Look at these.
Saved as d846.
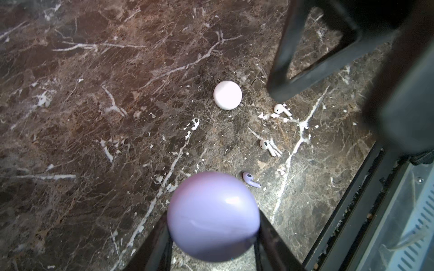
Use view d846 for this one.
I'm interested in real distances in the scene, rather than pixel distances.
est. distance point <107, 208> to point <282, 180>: 27.0 cm
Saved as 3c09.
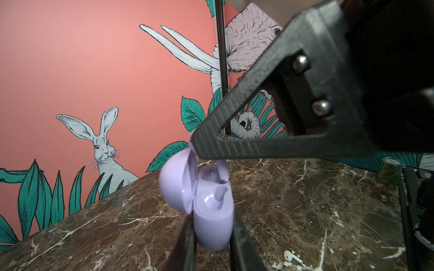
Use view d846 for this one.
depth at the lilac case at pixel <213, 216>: 7.1 cm
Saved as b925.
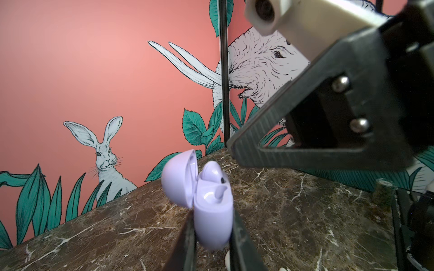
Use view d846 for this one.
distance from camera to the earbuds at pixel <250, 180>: 23.7 cm
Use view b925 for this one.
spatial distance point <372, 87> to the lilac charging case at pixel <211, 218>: 9.5 cm
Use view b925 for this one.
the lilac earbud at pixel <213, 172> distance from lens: 9.3 cm
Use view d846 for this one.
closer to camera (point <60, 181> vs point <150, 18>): point <60, 181>
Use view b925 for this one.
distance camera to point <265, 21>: 12.5 cm
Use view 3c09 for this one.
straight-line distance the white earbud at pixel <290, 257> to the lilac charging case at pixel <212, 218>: 34.4 cm
